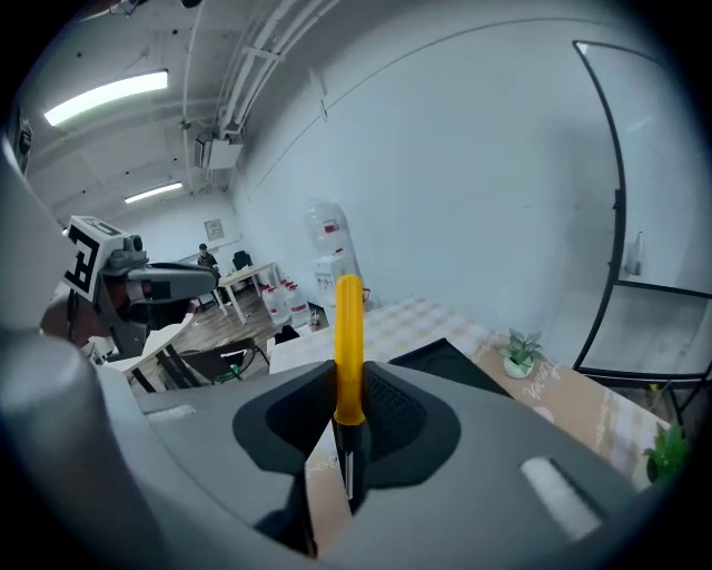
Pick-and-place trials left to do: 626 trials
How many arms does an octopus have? An octopus has eight arms.
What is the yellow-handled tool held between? The black gripper fingers
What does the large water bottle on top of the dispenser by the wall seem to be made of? Clear plastic
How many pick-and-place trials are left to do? There are 626 trials left to do.
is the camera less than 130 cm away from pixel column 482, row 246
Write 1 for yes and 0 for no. 1
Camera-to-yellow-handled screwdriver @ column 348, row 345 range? 9.9 cm.
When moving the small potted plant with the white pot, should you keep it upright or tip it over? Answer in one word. Upright
